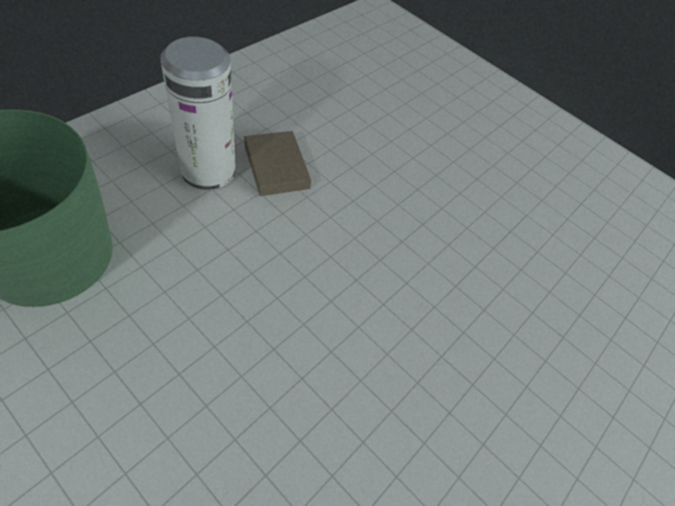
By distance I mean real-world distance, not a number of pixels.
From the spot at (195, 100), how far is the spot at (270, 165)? 11.6 cm.
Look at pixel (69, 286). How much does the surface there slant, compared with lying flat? 84°.
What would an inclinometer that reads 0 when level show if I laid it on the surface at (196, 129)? 90°.
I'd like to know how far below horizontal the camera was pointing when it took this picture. 55°.
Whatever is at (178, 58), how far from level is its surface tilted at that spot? 0°.
